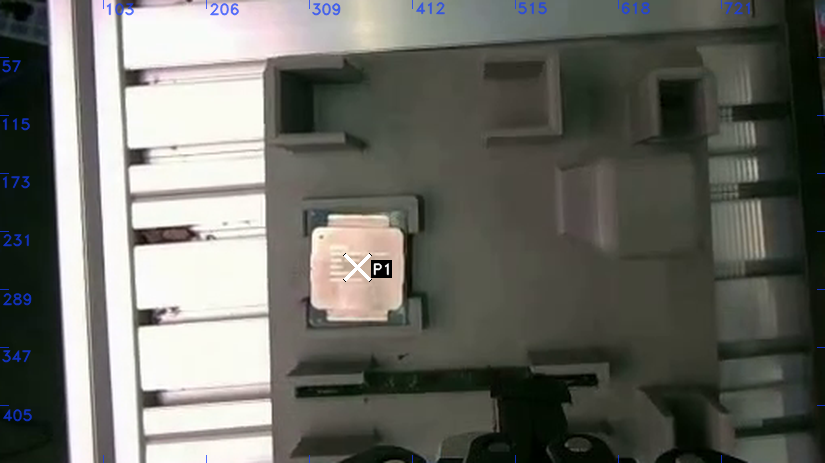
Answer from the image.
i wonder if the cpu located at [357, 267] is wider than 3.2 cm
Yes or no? Yes
